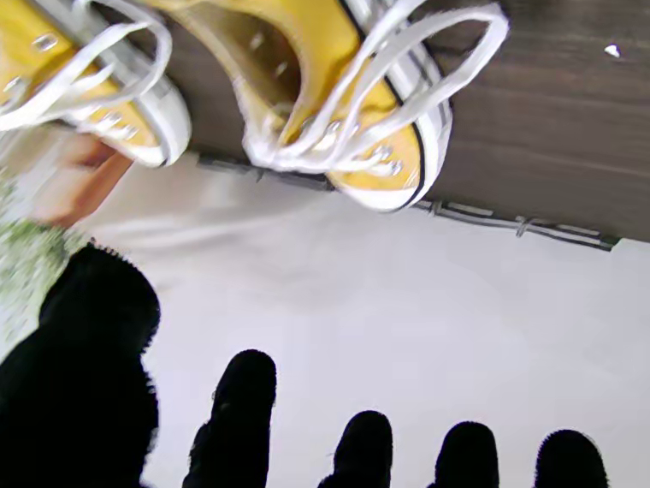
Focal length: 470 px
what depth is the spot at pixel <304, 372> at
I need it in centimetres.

Around 35.5 centimetres.

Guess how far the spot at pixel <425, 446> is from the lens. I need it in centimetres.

Around 32.0 centimetres.

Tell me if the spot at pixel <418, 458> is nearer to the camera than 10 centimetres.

Nope.

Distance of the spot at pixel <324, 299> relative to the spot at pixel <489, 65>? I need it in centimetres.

Around 21.2 centimetres.

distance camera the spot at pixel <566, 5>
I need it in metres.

Around 0.184 metres.

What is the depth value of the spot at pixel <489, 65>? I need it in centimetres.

Around 22.8 centimetres.

